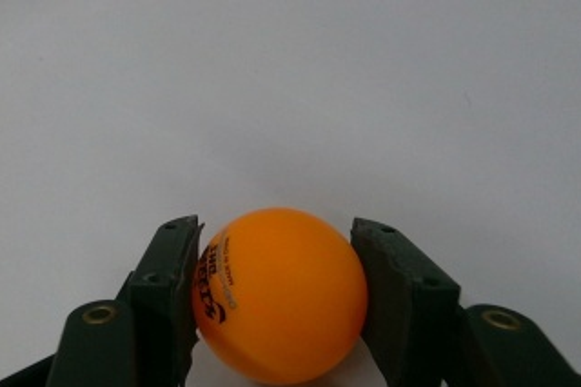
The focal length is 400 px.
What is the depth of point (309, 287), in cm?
6.4
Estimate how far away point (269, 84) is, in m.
0.16
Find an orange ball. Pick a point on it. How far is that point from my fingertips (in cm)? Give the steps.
Where the fingertips would meet: at (266, 240), depth ~ 11.2 cm
Orange ball: at (280, 286), depth ~ 6.3 cm
Forward = object depth - fingertip depth = 6.3 - 11.2 = -4.9 cm
Right of the fingertips ~ -0.2 cm
Down from the fingertips ~ 0.4 cm
Straight-line distance = sqrt(forward**2 + right**2 + down**2) = sqrt((-4.9)**2 + (-0.2)**2 + 0.4**2) = 4.9 cm
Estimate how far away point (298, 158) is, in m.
0.14
